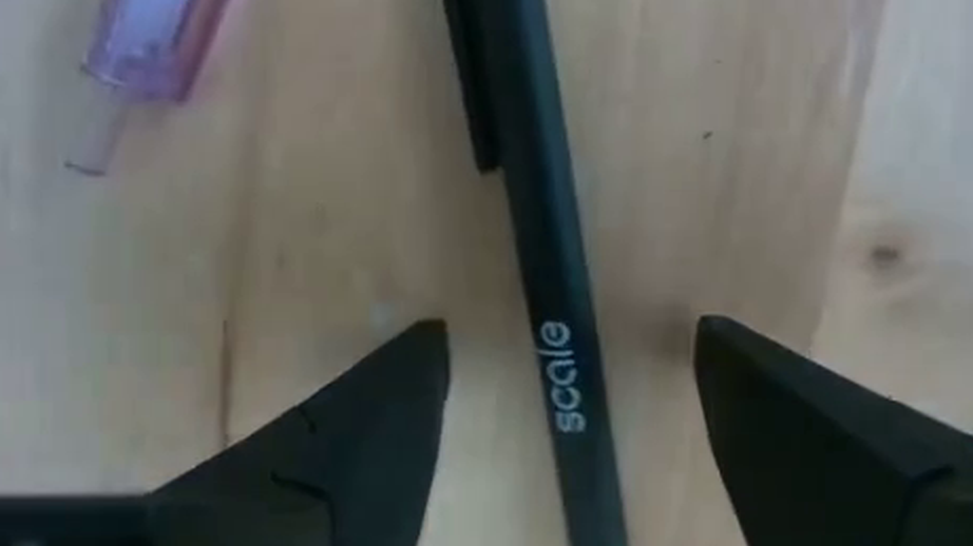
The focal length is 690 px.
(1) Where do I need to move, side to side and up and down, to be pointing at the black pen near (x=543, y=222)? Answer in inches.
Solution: Left by 0.3 inches and up by 1.0 inches.
